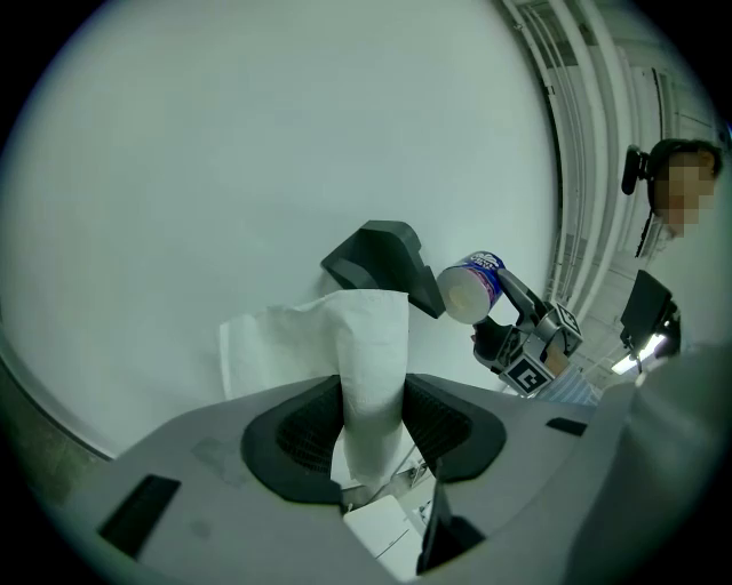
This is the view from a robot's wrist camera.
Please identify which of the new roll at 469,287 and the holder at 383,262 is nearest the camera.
the new roll
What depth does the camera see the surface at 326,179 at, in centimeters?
19.7 centimeters
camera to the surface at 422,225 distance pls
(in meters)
0.295 meters
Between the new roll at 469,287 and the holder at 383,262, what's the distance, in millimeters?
137 millimeters
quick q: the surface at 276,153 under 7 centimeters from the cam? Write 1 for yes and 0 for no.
0
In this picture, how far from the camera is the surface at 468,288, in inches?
9.2 inches
